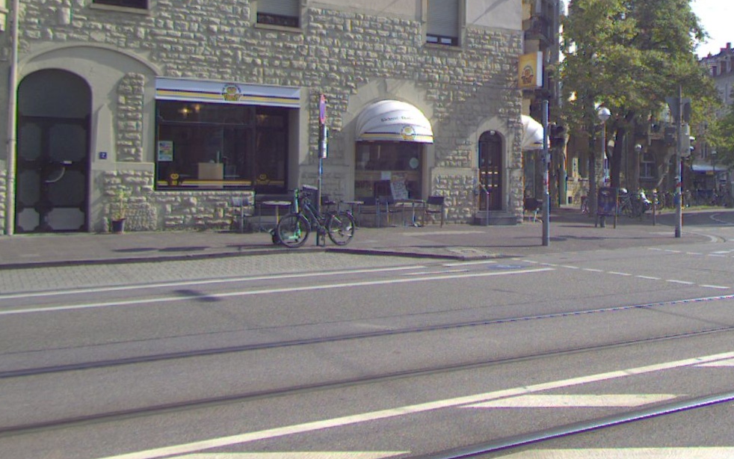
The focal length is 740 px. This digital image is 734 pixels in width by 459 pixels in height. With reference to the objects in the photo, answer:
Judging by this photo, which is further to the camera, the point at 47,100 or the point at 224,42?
the point at 224,42

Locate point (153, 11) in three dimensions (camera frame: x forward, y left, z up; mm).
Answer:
(18141, 5066, 5050)

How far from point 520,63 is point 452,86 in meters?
2.39

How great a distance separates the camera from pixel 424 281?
10.7m

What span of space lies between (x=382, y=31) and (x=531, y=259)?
370 inches

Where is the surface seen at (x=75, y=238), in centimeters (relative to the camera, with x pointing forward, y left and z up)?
(1588, 580, -13)

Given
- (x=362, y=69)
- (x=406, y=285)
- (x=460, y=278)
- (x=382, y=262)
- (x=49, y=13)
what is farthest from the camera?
(x=362, y=69)

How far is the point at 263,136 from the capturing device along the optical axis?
2497 centimetres

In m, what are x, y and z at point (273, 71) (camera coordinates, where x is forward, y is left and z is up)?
(19.46, 2.39, 3.97)

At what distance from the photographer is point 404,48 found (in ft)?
68.7

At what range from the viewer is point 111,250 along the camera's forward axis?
47.7ft

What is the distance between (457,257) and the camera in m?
14.7

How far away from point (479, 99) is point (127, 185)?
10.2 metres

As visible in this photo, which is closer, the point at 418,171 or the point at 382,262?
the point at 382,262

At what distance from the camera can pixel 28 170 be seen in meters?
17.6

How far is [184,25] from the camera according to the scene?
18500 mm

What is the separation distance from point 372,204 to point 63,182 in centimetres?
758

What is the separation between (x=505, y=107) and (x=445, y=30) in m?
3.00

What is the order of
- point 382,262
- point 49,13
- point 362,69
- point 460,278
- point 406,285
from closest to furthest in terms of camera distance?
point 406,285 → point 460,278 → point 382,262 → point 49,13 → point 362,69

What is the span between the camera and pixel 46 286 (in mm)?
11501

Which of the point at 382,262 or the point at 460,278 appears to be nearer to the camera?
the point at 460,278

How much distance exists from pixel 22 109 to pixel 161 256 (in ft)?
18.6

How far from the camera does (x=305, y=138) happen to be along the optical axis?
19.9 meters
